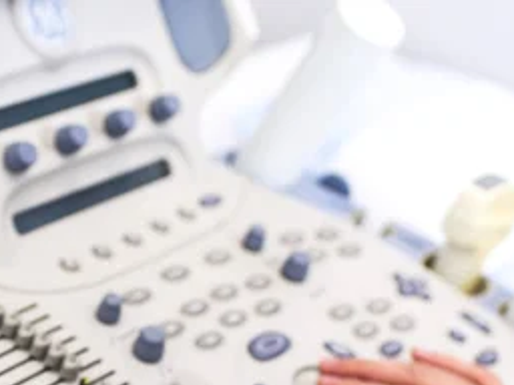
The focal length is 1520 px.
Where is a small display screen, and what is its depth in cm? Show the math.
Pixel: (89, 197)
Edges: (15, 225), (169, 165)
Apparent size = √((169 − 15)² + (225 − 165)²) = 165 px
Physical size ≈ 12.0 cm
Depth = focal length × physical size ÷ apparent size = 1520 × 12.0 ÷ 165 = 110.5 cm
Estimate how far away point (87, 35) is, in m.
1.09
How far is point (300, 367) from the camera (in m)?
1.02
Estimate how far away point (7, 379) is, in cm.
94.3
